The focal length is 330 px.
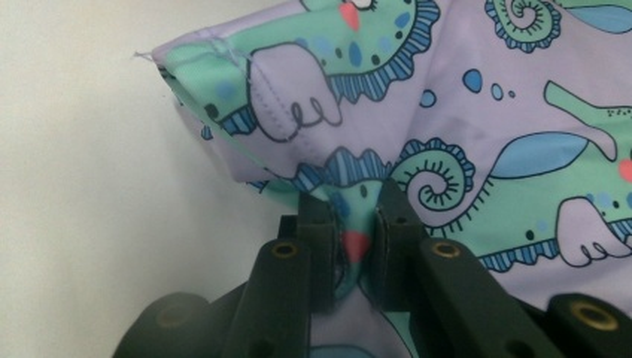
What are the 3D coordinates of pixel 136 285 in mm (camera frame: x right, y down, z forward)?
(-57, 34, 103)

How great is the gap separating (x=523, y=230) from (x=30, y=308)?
15.5 centimetres

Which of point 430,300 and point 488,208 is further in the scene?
point 488,208

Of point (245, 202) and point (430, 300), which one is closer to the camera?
point (430, 300)

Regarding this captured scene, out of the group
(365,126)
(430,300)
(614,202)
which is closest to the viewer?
(430,300)

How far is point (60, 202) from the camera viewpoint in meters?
0.11

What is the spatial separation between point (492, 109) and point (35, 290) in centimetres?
16.0

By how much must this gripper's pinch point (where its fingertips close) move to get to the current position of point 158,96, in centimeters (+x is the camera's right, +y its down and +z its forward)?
(-6.8, -3.8, 1.0)

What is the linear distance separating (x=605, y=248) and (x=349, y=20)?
0.343 ft

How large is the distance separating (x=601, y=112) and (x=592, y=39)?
0.03 m

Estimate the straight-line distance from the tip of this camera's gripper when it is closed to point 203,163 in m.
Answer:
0.05

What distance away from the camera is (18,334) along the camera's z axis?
0.322 ft

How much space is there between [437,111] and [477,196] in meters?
0.03

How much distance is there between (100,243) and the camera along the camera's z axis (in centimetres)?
10.6

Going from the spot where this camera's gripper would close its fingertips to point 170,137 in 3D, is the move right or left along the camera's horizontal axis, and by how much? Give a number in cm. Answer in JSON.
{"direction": "left", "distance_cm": 6.2}

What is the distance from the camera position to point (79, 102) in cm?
11.8

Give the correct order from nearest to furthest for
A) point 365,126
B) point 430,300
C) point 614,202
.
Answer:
point 430,300 → point 365,126 → point 614,202

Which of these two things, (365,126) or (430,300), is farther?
(365,126)

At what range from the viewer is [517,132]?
0.11 metres

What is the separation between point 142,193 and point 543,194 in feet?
0.44

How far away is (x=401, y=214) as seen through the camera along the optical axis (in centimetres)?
7.7

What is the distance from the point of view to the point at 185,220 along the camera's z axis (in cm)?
11.0

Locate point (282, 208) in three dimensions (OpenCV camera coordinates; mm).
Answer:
(-10, 9, 95)

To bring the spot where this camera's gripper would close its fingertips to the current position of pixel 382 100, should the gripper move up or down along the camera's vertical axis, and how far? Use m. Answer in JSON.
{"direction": "up", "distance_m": 0.028}

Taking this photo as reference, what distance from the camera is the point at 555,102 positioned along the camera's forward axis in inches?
4.61

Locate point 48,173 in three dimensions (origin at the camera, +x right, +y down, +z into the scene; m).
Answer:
(-0.092, -0.002, 0.111)

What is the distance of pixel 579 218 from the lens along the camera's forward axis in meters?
0.10
